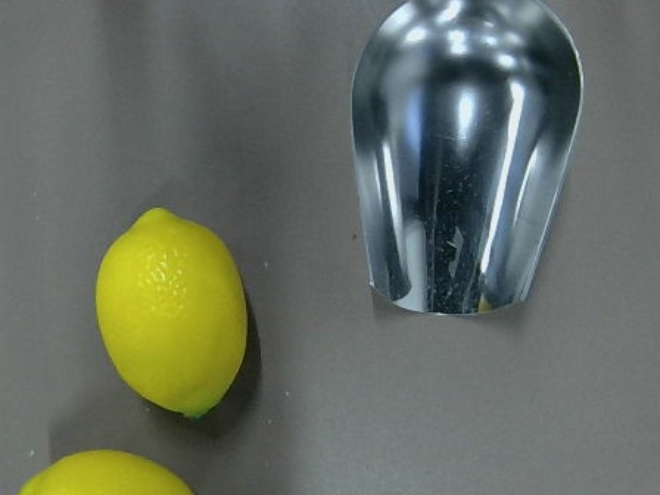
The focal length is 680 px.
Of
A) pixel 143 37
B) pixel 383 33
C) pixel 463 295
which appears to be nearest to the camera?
pixel 383 33

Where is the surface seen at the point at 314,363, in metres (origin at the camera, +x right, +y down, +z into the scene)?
(-0.008, 0.057, 0.338)

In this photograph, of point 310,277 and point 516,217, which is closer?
point 516,217

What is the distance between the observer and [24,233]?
1.127ft

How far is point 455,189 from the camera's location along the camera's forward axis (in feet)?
0.997

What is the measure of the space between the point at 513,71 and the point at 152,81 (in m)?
0.175

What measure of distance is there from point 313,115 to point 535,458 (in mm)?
196

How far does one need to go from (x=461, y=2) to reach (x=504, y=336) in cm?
15.5

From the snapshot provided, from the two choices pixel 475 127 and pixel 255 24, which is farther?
pixel 255 24

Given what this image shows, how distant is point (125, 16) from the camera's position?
1.117ft

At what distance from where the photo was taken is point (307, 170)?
0.338 metres

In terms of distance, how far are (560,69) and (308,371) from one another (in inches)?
7.07

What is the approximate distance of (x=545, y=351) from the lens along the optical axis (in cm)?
33.3

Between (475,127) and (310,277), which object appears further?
(310,277)

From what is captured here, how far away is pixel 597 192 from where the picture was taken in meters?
0.332

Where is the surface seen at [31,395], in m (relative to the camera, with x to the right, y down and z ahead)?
(-0.153, 0.076, 0.344)

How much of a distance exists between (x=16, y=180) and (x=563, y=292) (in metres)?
0.279

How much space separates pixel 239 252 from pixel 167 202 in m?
0.045

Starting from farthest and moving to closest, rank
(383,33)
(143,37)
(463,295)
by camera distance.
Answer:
(143,37) → (463,295) → (383,33)

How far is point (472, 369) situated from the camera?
33.5 centimetres

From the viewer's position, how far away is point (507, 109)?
0.966 ft

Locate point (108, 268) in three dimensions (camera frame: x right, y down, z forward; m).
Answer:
(-0.095, 0.009, 0.288)

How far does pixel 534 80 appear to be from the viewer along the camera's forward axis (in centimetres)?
29.1
